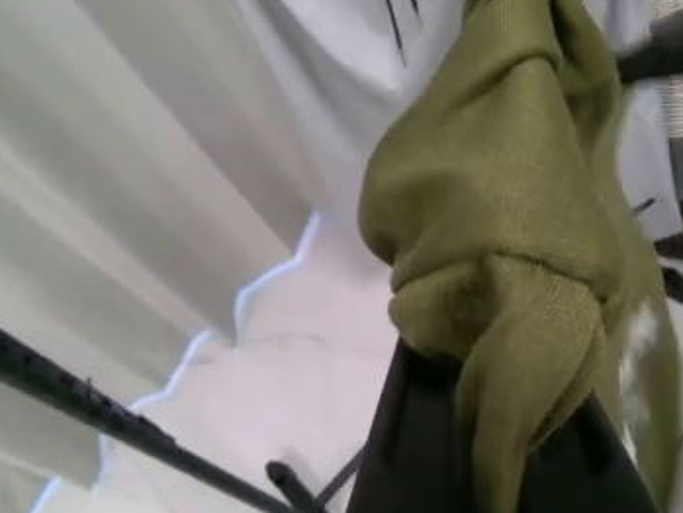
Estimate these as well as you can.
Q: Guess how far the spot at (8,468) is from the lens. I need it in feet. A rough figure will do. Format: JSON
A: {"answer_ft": 4}
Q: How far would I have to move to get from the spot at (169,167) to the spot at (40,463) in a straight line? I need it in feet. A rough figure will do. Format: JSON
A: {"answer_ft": 2}
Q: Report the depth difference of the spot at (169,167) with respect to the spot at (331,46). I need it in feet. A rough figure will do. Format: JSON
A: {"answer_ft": 2}
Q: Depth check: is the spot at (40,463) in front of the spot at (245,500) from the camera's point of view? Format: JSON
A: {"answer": false}
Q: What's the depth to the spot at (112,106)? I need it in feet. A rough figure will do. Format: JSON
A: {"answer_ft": 4}
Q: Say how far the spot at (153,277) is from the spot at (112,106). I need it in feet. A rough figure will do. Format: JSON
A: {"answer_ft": 1}
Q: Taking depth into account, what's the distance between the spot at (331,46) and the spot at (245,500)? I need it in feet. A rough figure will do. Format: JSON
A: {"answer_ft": 2}
